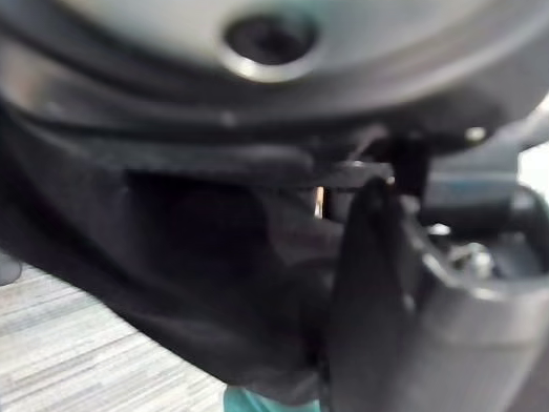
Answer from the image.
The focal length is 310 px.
The surface at (472, 382) to the black garment at (178, 271), how far (cm)? Answer in a sentence.

The surface at (472, 382) and the black garment at (178, 271) are 6.9 cm apart.

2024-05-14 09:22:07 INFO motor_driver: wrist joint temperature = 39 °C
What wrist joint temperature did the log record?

39 °C

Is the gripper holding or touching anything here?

Possibly dark fabric, but it's unclear

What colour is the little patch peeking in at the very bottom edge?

It is teal.

depth check: the black garment at (178, 271) beyond the surface at (176, 393)?

No

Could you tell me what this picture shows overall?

It's a blurry close-up dominated by dark gripper or machine parts, with a rounded metallic piece across the top and a grey part at the right. A large dark, soft-looking mass fills the middle. A pale, streaky surface shows at the lower left, with a bit of teal at the bottom edge.

